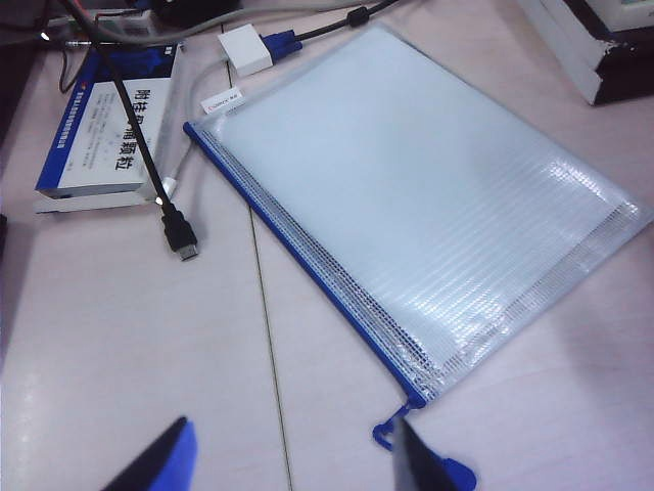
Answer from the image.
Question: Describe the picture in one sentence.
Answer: A clear zippered file bag with blue trim lies on a pale tabletop, with cables, a white adapter and a blue-and-white box with Chinese writing near the back.

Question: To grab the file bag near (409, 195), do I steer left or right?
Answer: Right

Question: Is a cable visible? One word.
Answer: Yes

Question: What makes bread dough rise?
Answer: Yeast

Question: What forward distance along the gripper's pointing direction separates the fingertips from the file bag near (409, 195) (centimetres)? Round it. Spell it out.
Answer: Twenty-nine centimetres

